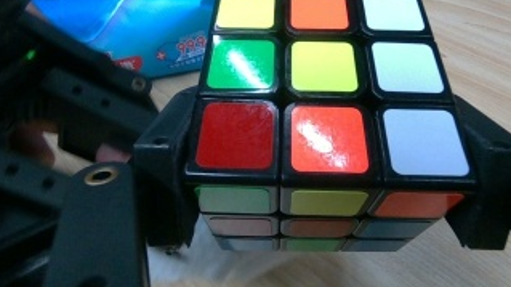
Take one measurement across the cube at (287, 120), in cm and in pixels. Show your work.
True size ≈ 5.0 cm
Edges: (193, 120), (458, 120)
Size in the image = 458 - 193 = 265 px
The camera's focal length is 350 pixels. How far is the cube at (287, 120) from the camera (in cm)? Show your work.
Depth = focal length · true size / size in the image = 350 · 5.0 / 265 = 6.6 cm
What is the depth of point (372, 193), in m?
0.061
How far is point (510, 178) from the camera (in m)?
0.062
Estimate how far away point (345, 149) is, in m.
0.062
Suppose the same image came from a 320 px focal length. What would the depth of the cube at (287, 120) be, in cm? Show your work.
Depth = focal length · true size / size in the image = 320 · 5.0 / 265 = 6.0 cm
